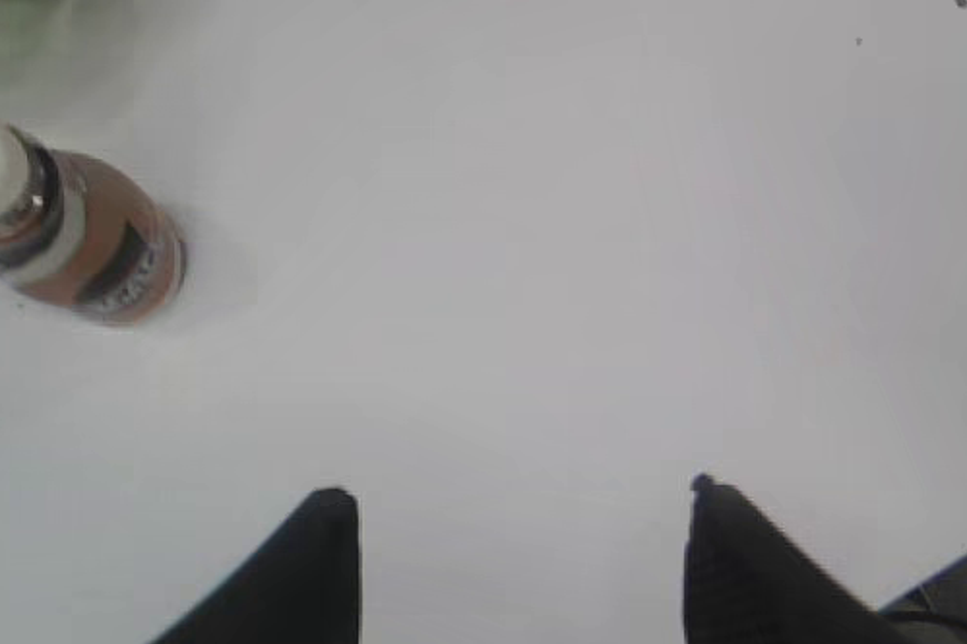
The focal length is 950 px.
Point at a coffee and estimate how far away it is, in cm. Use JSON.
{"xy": [51, 220], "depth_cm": 30.2}
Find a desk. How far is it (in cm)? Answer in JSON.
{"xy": [623, 220], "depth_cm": 45.2}
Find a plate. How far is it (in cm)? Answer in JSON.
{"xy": [99, 6], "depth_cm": 44.0}
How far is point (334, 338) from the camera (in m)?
0.431
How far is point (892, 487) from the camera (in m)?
0.449
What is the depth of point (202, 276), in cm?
42.8
